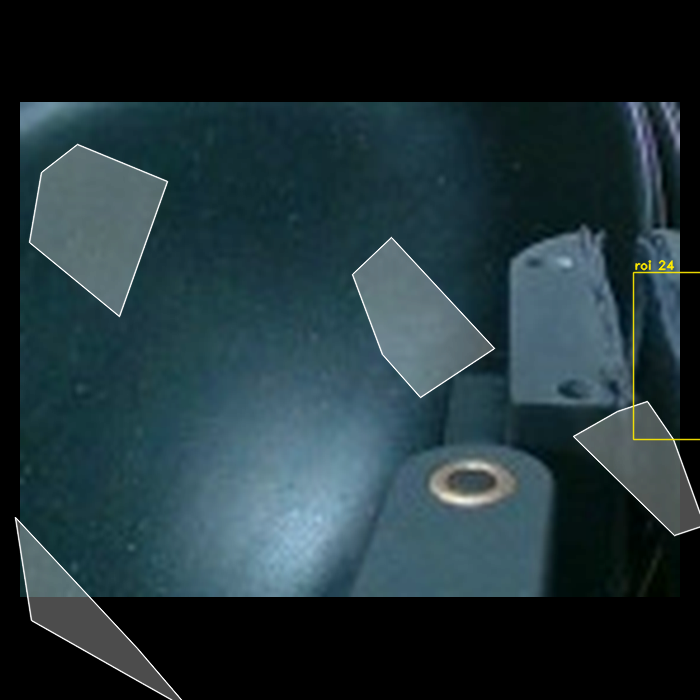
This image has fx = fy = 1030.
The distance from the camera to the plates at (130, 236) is 21.1 centimeters.
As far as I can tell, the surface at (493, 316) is 16.2 centimeters from the camera.
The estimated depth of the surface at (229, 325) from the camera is 19.1 centimeters.
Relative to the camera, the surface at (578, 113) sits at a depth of 15.1 centimeters.
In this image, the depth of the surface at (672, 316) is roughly 8.9 centimeters.
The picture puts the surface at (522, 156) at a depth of 16.3 centimeters.
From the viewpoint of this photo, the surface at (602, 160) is 14.0 centimeters away.
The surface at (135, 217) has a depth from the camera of 21.2 centimeters.
